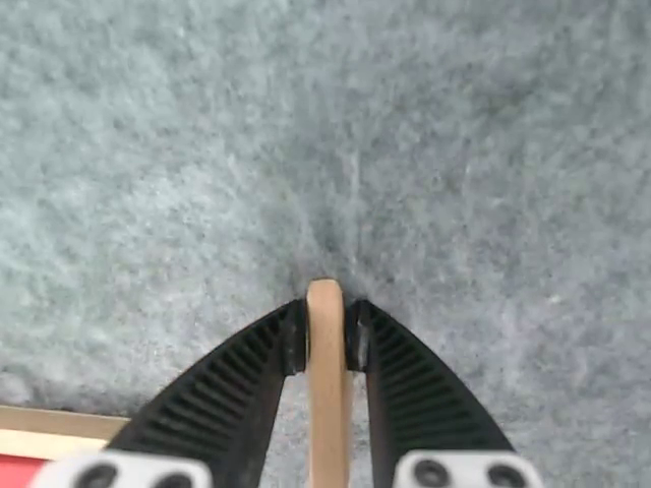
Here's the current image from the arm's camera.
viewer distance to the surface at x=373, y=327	11.3 centimetres
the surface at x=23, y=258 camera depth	11.9 centimetres
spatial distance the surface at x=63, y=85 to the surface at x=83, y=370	7.7 centimetres
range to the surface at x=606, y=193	10.4 centimetres
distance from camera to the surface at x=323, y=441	11.2 centimetres
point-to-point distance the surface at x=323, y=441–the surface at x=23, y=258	8.9 centimetres
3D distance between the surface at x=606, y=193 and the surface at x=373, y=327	6.1 centimetres
